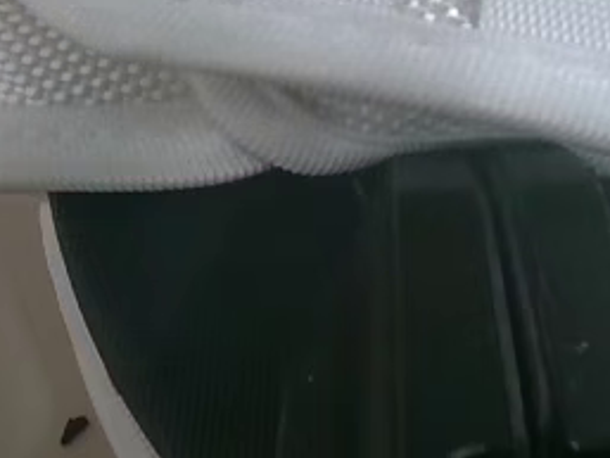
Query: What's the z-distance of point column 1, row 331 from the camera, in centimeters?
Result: The depth is 9.9 cm.
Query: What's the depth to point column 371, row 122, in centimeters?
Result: I'd estimate 8.2 cm.
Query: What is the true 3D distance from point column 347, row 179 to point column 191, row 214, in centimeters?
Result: Looks like 1.7 cm.
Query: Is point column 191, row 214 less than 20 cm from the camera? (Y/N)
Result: Y
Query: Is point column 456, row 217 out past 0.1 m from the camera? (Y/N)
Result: N
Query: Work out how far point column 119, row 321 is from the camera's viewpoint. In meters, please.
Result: Estimated at 0.101 m.
